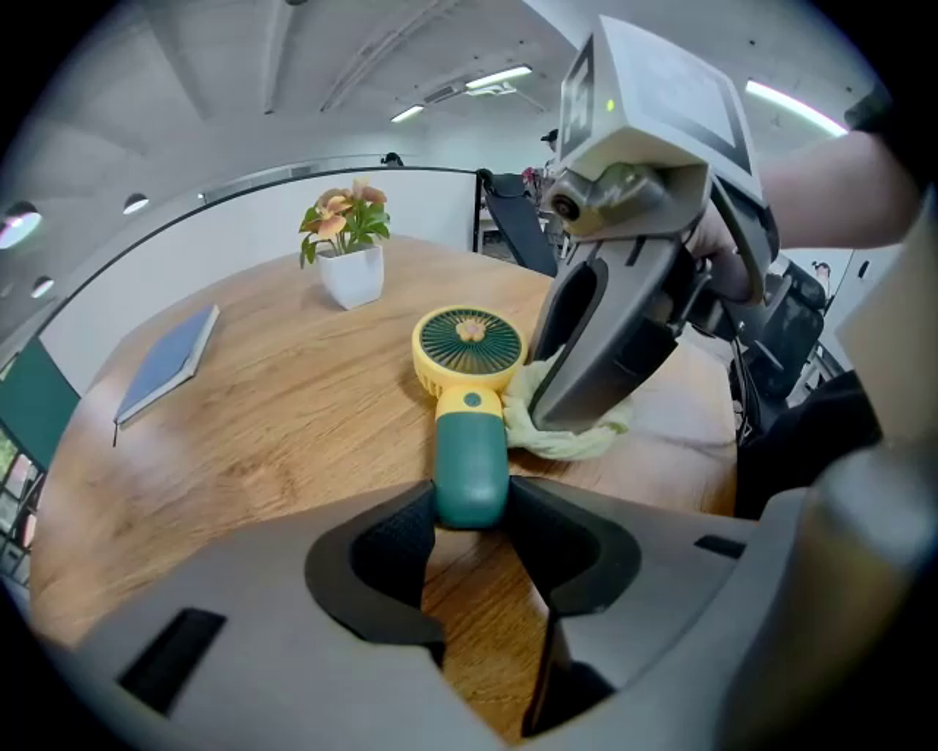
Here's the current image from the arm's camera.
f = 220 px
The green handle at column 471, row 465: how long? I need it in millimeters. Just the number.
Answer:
53
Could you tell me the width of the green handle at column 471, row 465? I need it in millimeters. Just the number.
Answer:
34
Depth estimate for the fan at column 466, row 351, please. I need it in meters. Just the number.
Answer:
0.126
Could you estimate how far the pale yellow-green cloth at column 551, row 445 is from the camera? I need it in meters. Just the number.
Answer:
0.101
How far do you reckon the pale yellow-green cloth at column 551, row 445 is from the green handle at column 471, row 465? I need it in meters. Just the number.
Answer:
0.040
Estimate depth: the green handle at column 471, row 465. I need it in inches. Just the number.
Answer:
3.8
